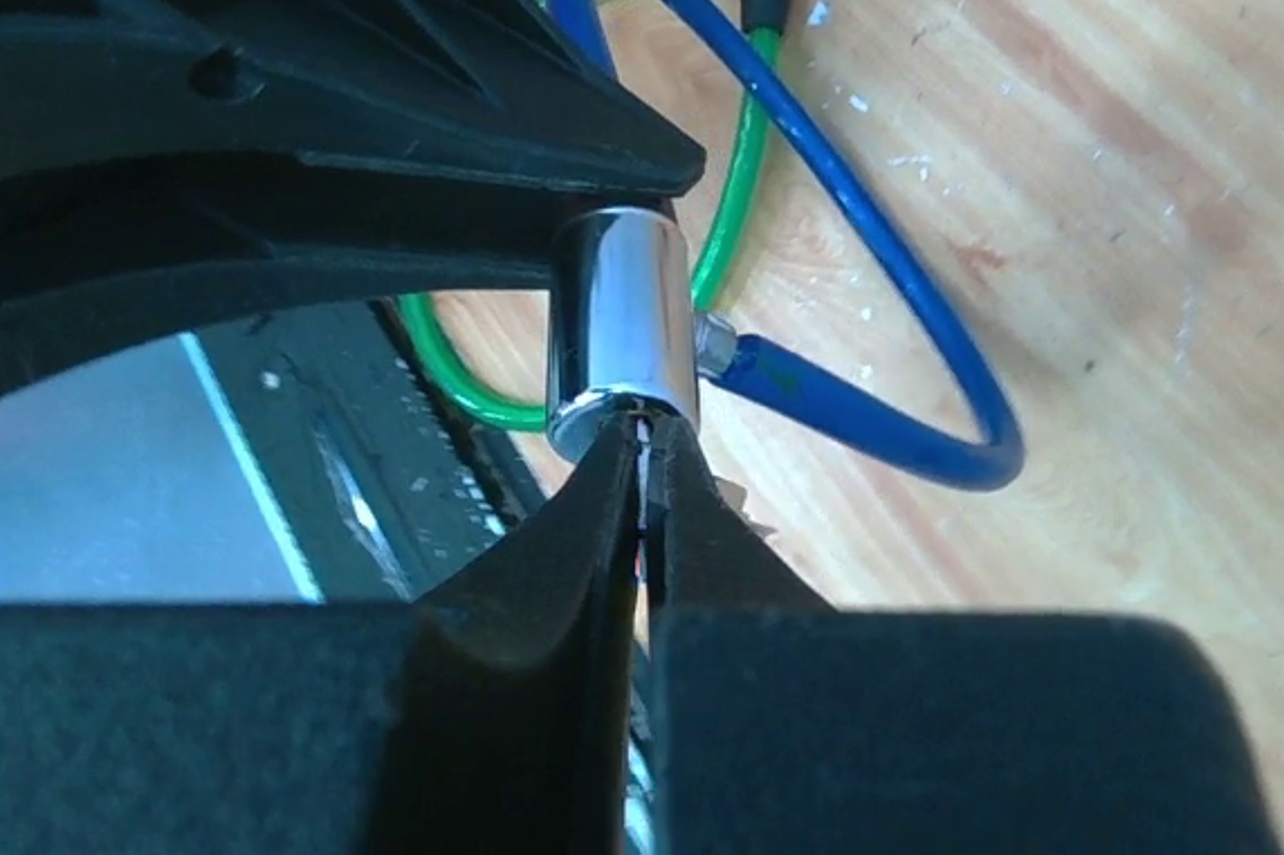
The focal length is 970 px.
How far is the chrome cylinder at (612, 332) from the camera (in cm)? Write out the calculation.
Actual size ≈ 2.3 cm
Endpoints: (550, 337), (691, 327)
Apparent size = √((691 − 550)² + (337 − 327)²) = 141 px
Depth = focal length × actual size ÷ apparent size = 970 × 2.3 ÷ 141 = 15.8 cm
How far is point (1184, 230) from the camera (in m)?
0.305
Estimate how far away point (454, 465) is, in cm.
45.6
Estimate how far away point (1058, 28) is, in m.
0.329
